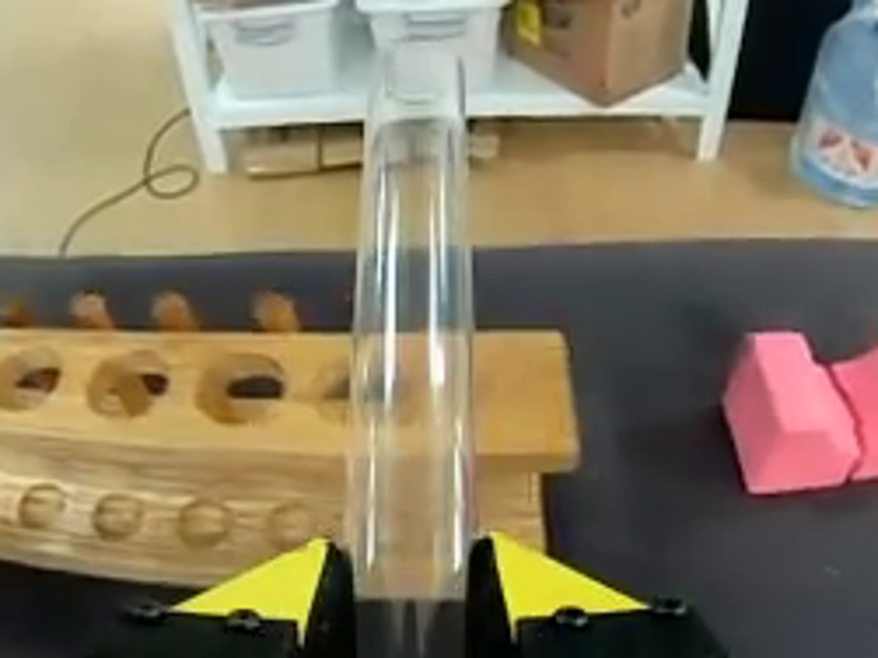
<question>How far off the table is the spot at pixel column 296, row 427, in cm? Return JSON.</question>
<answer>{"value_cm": 8.5}</answer>
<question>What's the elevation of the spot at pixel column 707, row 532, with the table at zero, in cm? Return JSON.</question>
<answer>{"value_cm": 0.0}</answer>
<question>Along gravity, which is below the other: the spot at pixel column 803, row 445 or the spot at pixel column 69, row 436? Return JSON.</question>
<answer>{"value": "spot at pixel column 803, row 445"}</answer>
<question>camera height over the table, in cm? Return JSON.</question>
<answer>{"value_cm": 21.7}</answer>
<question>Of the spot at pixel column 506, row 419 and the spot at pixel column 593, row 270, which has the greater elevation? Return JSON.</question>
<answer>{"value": "spot at pixel column 506, row 419"}</answer>
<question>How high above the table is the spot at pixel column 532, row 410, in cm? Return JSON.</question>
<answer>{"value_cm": 8.5}</answer>
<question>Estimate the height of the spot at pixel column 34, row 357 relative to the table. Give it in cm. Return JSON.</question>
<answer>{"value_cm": 8.2}</answer>
